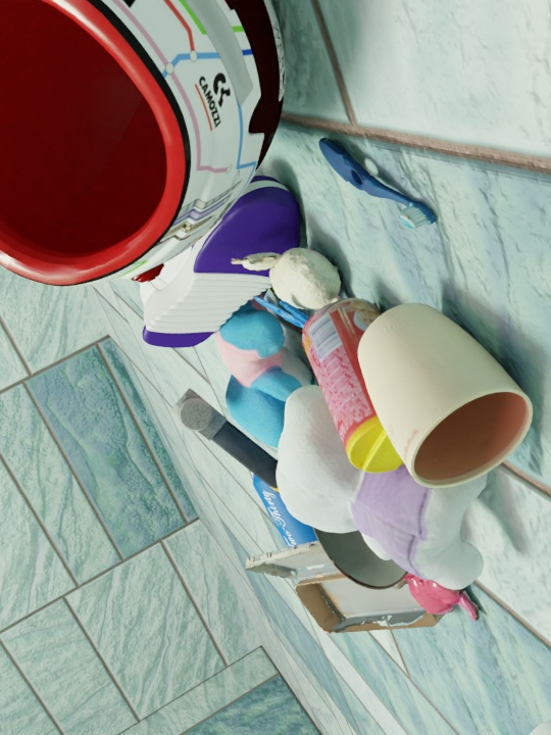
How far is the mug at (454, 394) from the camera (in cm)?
61.5
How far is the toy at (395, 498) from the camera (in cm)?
76.6
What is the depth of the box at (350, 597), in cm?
102.3
